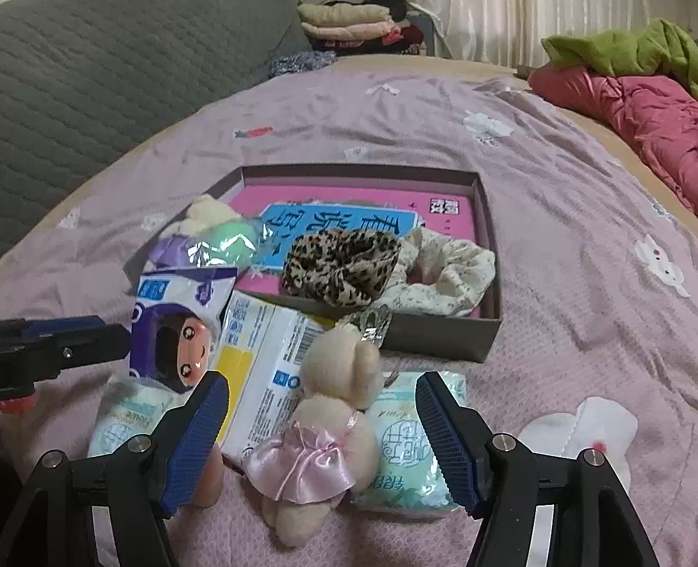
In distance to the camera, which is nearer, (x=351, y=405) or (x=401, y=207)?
(x=351, y=405)

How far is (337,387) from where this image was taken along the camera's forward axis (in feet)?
0.461

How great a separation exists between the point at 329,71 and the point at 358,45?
34.05 inches

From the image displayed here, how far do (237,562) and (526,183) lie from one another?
0.454m

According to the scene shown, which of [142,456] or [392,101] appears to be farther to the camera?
[392,101]

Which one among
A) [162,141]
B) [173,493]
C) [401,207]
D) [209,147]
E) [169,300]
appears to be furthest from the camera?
[162,141]

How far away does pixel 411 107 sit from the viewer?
1.941 ft

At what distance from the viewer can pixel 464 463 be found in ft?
0.237

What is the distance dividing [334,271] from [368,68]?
4.071ft

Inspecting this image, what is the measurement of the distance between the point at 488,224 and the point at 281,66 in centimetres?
133.4

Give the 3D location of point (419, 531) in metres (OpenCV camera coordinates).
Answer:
(0.038, 0.125, 0.130)

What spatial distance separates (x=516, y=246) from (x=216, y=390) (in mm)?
275

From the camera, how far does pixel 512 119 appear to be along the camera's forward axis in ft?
1.771

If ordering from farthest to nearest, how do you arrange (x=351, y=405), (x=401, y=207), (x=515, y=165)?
1. (x=515, y=165)
2. (x=401, y=207)
3. (x=351, y=405)

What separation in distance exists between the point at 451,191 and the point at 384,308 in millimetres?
238

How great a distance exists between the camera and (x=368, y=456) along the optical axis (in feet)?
0.431

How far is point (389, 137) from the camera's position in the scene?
1.555 feet

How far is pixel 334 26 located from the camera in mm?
1436

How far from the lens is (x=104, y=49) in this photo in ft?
1.597

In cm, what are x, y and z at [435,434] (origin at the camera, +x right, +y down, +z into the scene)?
(2.9, 4.8, 9.7)

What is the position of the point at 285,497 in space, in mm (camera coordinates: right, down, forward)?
(-25, 88, 114)

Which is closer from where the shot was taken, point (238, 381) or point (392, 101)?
point (238, 381)

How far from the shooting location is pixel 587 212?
314 mm
